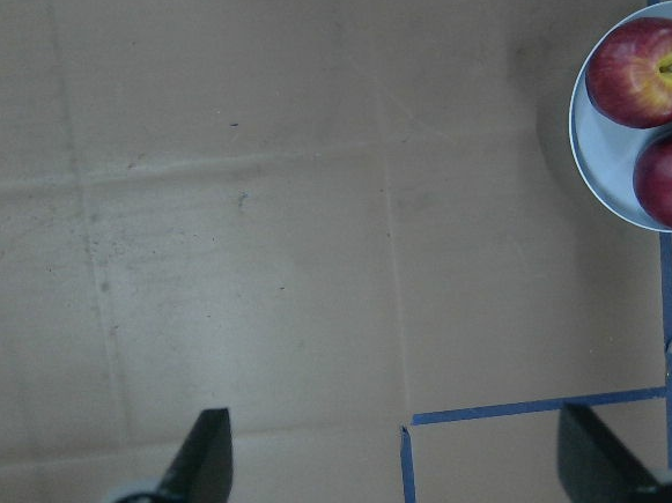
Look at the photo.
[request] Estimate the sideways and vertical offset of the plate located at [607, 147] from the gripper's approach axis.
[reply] 19.7 cm to the right, then 9.6 cm up
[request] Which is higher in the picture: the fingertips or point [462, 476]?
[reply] the fingertips
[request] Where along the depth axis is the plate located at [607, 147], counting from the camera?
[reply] 43.9 cm
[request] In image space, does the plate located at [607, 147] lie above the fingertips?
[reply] yes
